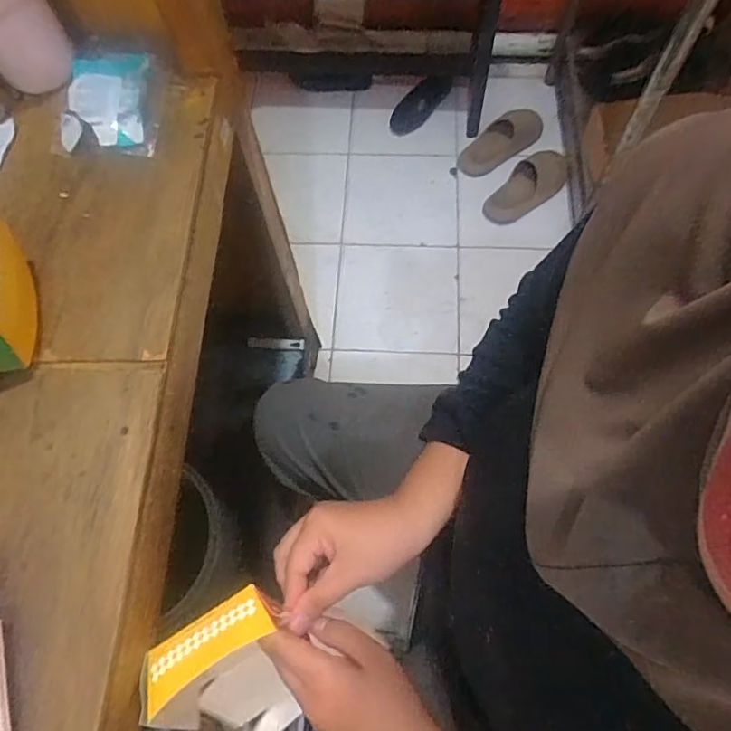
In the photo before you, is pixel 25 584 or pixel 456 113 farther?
pixel 456 113

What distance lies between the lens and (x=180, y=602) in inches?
29.12

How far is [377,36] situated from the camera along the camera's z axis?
156.2 centimetres

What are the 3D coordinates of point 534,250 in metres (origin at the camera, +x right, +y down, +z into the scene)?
(0.418, -0.286, 1.343)

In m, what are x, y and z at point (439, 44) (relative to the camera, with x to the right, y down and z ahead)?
(0.214, -0.929, 1.571)

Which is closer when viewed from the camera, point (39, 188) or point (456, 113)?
point (39, 188)

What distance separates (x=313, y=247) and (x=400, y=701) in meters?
1.155

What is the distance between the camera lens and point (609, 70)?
1.313m

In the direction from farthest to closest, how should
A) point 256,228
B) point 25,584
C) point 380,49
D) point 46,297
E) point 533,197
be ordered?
1. point 380,49
2. point 533,197
3. point 256,228
4. point 46,297
5. point 25,584

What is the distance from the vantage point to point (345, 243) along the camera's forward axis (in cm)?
139.1

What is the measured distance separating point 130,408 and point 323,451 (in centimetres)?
32.0

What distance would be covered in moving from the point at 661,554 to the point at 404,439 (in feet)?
1.495

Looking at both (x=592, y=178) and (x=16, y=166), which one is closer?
(x=16, y=166)

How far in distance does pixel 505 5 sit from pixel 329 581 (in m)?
1.564

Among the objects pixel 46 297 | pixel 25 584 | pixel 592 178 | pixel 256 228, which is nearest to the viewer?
pixel 25 584

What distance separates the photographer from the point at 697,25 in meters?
0.782

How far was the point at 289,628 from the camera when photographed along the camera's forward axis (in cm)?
38.0

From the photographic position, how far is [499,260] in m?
1.355

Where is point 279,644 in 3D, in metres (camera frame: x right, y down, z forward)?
(-0.059, 0.190, 0.370)

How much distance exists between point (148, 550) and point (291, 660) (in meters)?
0.133

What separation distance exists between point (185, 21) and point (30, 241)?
245 millimetres

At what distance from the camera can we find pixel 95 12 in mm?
537

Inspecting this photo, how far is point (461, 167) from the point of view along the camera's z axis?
1486 millimetres
